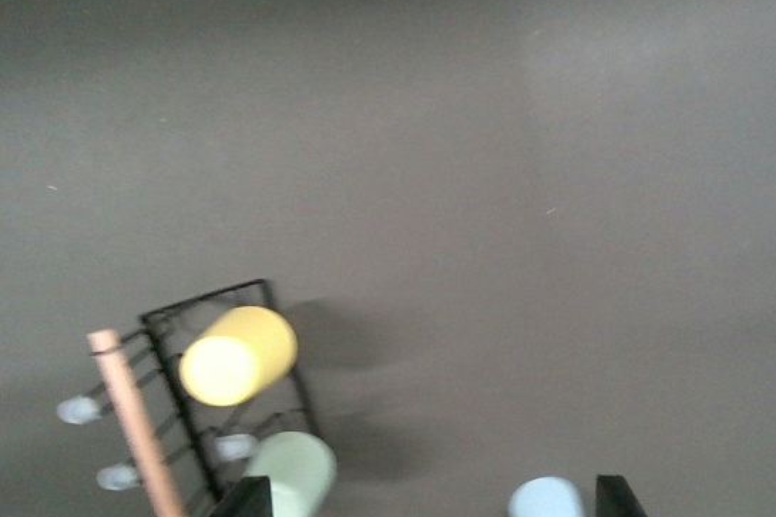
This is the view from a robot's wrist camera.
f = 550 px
- In a horizontally flipped copy of this photo, which side of the yellow cup at pixel <245, 352> would the wooden rod handle at pixel <116, 369> be on: right or left?
= right
- To guard the wooden rod handle at pixel <116, 369> against a sideways collision with the yellow cup at pixel <245, 352>, on which side of the wooden rod handle at pixel <116, 369> should a bumper go, right or left?
= right
